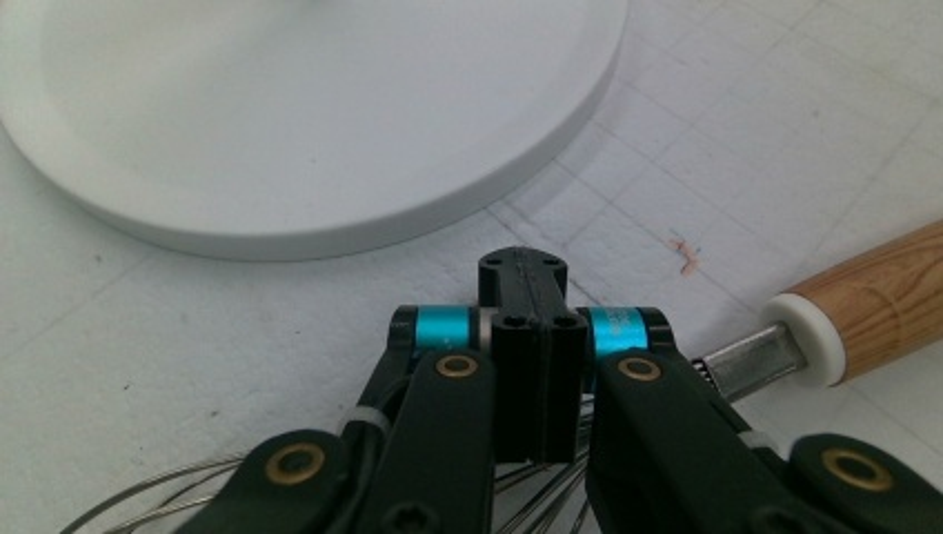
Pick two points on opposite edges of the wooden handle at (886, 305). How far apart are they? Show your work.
Physical size ≈ 2.4 cm
Opposite edges: (863, 253), (907, 353)
Size in pixels = sqrt((907 - 863)^2 + (353 - 253)^2) = 109 px
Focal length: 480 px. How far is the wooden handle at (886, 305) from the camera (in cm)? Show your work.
Depth = focal length * physical size / size in pixels = 480 * 2.4 / 109 = 10.6 cm
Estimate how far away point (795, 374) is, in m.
0.112
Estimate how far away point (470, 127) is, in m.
0.134
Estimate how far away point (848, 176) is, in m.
0.136
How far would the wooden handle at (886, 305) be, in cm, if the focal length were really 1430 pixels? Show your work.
Depth = focal length * physical size / size in pixels = 1430 * 2.4 / 109 = 31.5 cm
